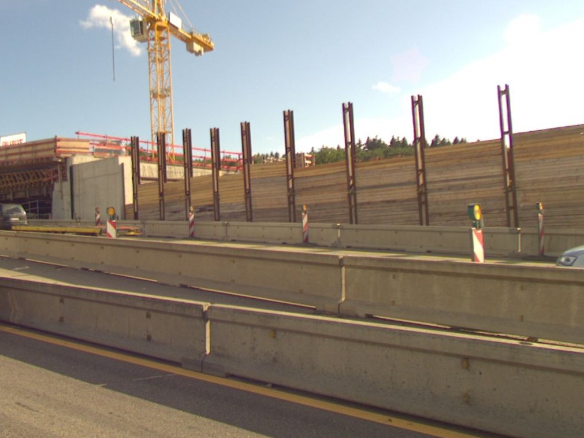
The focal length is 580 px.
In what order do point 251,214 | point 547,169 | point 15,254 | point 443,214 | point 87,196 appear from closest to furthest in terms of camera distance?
point 15,254 < point 547,169 < point 443,214 < point 251,214 < point 87,196

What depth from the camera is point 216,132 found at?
3059 centimetres

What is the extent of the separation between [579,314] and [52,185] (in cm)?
3718

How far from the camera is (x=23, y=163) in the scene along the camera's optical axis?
126 ft

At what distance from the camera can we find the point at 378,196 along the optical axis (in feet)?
85.3

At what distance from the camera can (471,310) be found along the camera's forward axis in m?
7.25

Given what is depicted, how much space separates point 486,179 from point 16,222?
22.9 metres

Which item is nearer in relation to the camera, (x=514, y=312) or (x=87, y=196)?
(x=514, y=312)

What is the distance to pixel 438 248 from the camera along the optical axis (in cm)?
1874

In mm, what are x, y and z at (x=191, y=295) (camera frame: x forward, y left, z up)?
(9843, 1739, -1291)

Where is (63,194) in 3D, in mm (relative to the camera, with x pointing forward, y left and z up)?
(37501, 15594, 1615)

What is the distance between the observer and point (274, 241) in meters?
23.2

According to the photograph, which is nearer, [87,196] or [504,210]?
[504,210]

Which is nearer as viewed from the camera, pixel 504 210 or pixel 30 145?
pixel 504 210

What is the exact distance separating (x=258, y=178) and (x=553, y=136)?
1252 centimetres

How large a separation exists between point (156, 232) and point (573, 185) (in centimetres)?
1743

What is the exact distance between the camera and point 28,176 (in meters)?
41.0

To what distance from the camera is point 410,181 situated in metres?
25.3

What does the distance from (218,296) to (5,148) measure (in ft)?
119

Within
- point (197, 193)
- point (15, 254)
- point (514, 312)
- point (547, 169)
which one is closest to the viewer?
point (514, 312)

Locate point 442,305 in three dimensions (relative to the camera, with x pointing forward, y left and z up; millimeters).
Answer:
(7433, -1750, -1012)

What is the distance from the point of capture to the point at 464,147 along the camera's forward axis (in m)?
24.3

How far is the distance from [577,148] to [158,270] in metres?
17.2
